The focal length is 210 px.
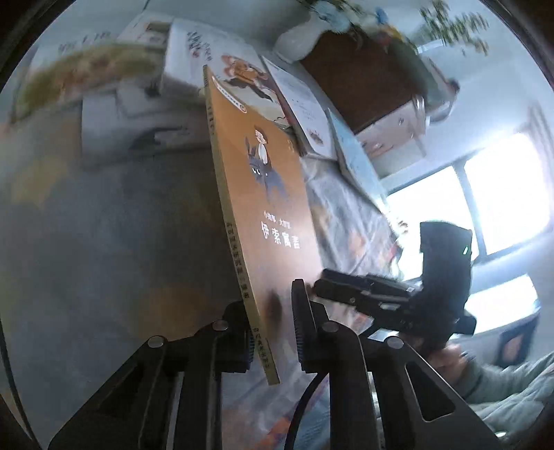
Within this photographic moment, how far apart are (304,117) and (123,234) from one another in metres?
0.304

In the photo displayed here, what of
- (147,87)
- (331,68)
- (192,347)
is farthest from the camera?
(331,68)

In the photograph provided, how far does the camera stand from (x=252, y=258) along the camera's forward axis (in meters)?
0.103

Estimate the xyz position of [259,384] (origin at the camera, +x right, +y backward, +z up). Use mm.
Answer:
(-13, -141, -127)

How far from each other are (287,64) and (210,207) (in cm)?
49.8

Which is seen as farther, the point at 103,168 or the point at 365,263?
the point at 365,263

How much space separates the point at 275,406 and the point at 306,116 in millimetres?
388

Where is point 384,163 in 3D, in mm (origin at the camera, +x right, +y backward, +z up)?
(970, -1637, 585)

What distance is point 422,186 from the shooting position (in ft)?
5.178

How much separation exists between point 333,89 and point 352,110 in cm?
8.7

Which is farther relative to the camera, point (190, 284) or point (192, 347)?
point (190, 284)

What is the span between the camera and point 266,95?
9.68 inches

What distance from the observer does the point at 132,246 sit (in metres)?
0.119

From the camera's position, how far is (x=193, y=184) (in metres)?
0.165

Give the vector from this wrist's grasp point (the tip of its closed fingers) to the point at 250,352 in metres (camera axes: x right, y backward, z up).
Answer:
(-0.010, 0.056, -0.014)

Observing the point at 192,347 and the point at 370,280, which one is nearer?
the point at 192,347

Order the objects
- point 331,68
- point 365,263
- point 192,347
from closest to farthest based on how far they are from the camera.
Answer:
point 192,347, point 365,263, point 331,68

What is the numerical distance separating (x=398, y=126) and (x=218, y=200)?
791 millimetres

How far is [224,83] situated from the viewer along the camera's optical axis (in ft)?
0.639

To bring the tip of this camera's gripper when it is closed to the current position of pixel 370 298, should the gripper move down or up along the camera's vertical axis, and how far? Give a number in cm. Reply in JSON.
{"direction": "down", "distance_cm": 2.9}

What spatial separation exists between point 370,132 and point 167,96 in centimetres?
61.7

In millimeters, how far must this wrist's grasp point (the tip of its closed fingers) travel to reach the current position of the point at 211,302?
52

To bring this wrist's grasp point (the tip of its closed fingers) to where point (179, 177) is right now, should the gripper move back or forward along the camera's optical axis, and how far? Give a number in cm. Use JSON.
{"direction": "forward", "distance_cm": 2.8}

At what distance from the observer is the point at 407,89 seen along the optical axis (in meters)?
0.386

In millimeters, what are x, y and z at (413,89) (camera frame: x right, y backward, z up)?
(366, -376, 371)

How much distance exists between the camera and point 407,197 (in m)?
1.716

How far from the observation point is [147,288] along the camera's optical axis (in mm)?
118
